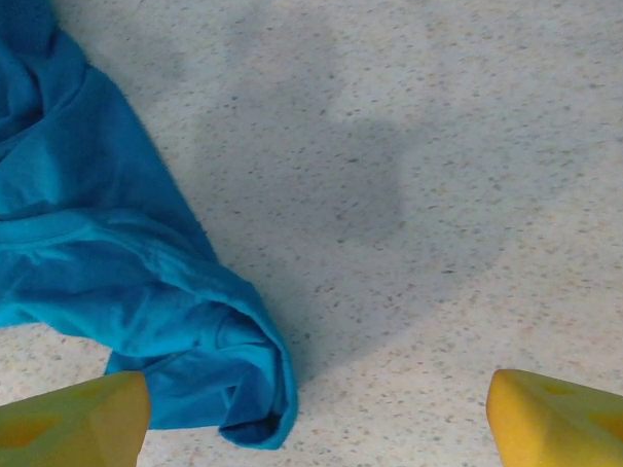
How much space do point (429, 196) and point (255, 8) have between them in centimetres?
21.8

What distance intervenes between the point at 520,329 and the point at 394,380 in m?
0.085

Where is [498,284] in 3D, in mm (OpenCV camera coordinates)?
(120, 33, 258)

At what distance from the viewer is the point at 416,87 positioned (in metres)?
0.304

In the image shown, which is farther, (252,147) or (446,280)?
(252,147)

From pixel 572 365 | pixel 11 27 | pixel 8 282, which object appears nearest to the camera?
pixel 572 365

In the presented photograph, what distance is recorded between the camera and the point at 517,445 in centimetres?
8.1

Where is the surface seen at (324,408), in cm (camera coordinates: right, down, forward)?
(0.8, 10.9, 24.7)

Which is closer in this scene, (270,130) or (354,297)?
(354,297)

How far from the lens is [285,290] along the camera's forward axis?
0.271m

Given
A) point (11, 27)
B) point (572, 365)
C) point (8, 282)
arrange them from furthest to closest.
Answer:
point (11, 27) → point (8, 282) → point (572, 365)

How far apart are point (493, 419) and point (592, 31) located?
0.333 m

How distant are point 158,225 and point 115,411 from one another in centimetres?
19.7

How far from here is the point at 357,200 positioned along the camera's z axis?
28.4 centimetres

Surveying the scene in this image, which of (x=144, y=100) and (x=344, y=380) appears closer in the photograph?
(x=344, y=380)

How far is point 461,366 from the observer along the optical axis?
246mm

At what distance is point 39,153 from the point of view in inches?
10.62

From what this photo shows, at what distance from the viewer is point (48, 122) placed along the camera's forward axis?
0.907 ft

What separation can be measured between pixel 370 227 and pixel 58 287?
210 millimetres

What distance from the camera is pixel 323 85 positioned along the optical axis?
1.028 feet

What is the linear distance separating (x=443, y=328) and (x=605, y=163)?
0.160m

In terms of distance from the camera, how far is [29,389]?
10.60 inches

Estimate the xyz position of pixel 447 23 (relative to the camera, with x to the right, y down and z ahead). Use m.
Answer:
(0.107, -0.166, 0.318)
